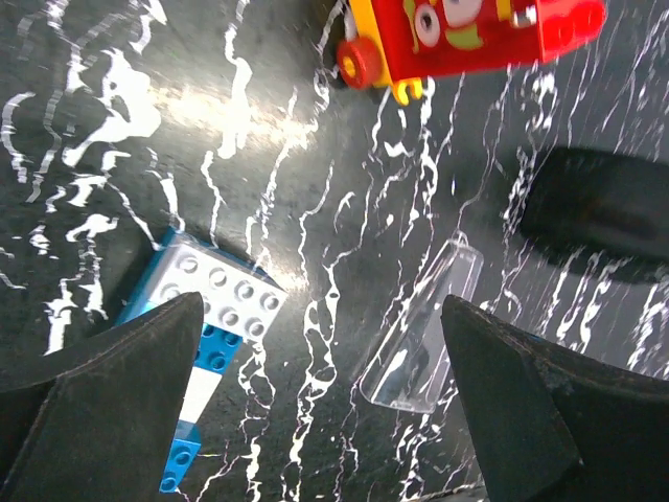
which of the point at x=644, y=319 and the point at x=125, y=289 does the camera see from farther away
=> the point at x=644, y=319
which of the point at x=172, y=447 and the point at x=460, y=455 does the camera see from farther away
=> the point at x=460, y=455
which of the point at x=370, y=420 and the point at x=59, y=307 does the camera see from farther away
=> the point at x=370, y=420
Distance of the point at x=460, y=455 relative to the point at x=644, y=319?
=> approx. 30.6 centimetres
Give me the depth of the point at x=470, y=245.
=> approx. 33.2 centimetres
